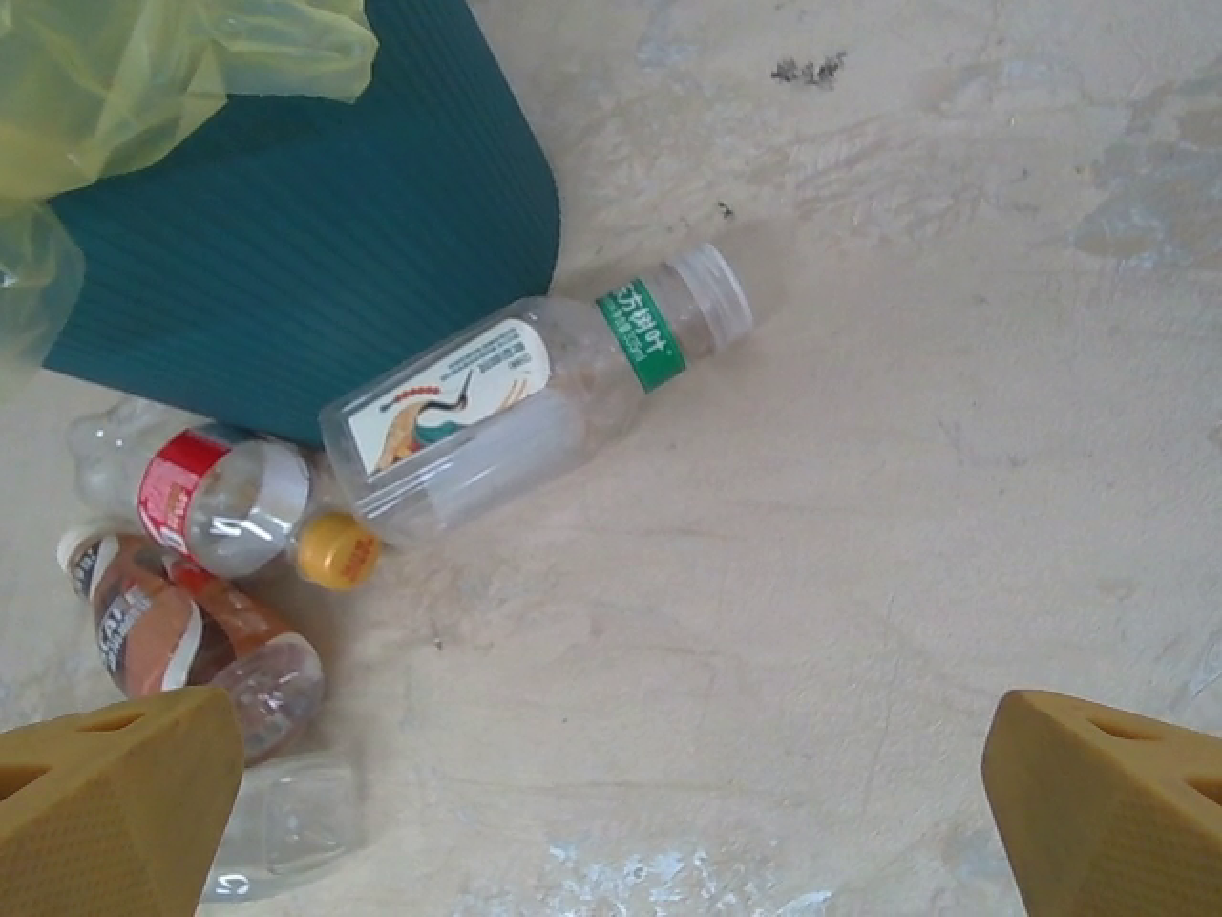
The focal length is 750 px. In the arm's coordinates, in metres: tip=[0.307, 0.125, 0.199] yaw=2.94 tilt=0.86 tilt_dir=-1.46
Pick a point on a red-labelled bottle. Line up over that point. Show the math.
Red-labelled bottle: at (210, 497)
Going straight down, the gripper lands at: (794, 719)
Offset right in the image ≈ -0.215 m
Offset up in the image ≈ 0.083 m
Image right, in the arm's axes = (cos(yaw), sin(yaw)) = (cos(2.94), sin(2.94)) = (-0.980, 0.200)
Image up, in the arm's axes = (-sin(yaw), cos(yaw)) = (-0.200, -0.980)
Move = offset right × image right + offset up × image up = -0.215 × (-0.980, 0.200) + 0.083 × (-0.200, -0.980) = (0.194, -0.124) m
Target = tip + move = (0.307, 0.125) + (0.194, -0.124) = (0.501, 0.001) m
Distance to move = √(0.194² + (-0.124)²) = 0.230 m
Already lined up (within 0.02 m)? 0.230 ≥ 0.02, so no
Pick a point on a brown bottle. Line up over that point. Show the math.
Brown bottle: at (172, 629)
Going straight down, the gripper lands at: (794, 719)
Offset right in the image ≈ -0.223 m
Offset up in the image ≈ 0.031 m
Image right, in the arm's axes = (cos(yaw), sin(yaw)) = (cos(2.94), sin(2.94)) = (-0.980, 0.200)
Image up, in the arm's axes = (-sin(yaw), cos(yaw)) = (-0.200, -0.980)
Move = offset right × image right + offset up × image up = -0.223 × (-0.980, 0.200) + 0.031 × (-0.200, -0.980) = (0.212, -0.075) m
Target = tip + move = (0.307, 0.125) + (0.212, -0.075) = (0.519, 0.050) m
Distance to move = √(0.212² + (-0.075)²) = 0.225 m
Already lined up (within 0.02 m)? 0.225 ≥ 0.02, so no
